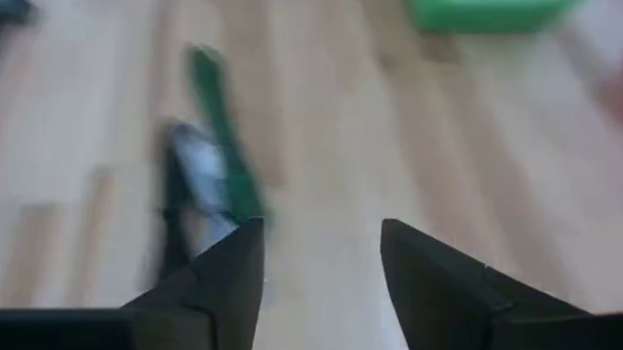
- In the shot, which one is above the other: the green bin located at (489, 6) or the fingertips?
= the green bin located at (489, 6)
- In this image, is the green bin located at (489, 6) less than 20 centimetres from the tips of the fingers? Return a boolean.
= false
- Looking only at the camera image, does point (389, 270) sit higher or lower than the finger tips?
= lower
